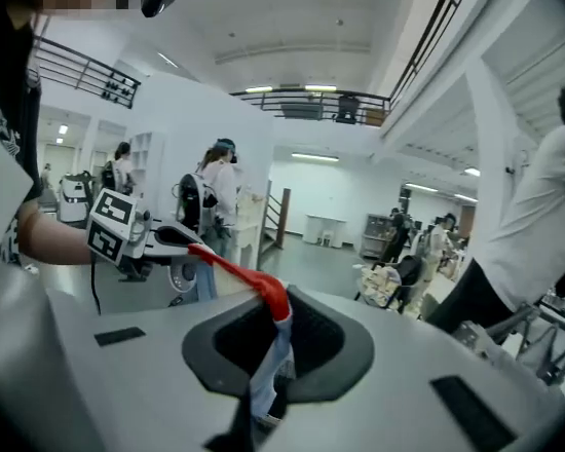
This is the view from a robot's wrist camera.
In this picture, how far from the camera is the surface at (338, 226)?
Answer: It's roughly 390.4 cm from the lens.
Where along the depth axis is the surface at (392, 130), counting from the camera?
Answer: The surface at (392, 130) sits about 205.5 cm away.
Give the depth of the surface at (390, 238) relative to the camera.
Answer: 354.4 cm from the camera.
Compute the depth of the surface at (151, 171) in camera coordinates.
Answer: 213.4 cm from the camera.
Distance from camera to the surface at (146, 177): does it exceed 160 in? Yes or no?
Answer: no
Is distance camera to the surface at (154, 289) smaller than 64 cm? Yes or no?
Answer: no
